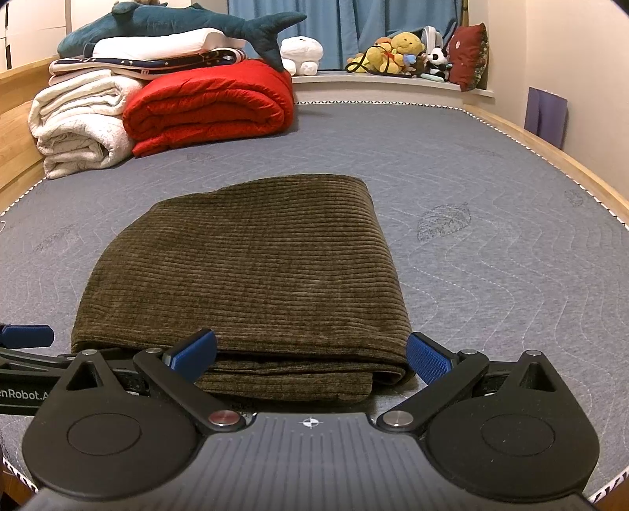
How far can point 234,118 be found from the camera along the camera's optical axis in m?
0.865

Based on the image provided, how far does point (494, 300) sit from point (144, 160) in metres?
1.104

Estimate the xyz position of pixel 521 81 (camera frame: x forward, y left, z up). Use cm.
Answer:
(119.3, -124.5, 112.2)

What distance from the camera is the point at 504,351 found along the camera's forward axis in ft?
0.977

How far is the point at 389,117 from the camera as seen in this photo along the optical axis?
1118 millimetres

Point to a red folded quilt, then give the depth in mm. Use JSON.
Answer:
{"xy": [212, 105], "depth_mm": 818}

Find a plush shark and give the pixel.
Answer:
[177,23]

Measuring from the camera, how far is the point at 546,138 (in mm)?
1031

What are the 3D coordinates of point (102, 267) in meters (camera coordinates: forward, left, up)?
(0.260, 0.234, -0.001)

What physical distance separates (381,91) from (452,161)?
859 mm

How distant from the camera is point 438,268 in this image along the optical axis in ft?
1.362

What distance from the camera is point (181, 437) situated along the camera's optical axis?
0.160ft

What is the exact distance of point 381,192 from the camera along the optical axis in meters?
0.594

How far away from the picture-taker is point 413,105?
1355mm

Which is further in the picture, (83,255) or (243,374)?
(83,255)

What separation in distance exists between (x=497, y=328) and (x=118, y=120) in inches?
50.49

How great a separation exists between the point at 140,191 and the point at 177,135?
0.341 meters

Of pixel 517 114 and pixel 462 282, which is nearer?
pixel 462 282

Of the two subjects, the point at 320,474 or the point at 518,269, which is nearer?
the point at 320,474
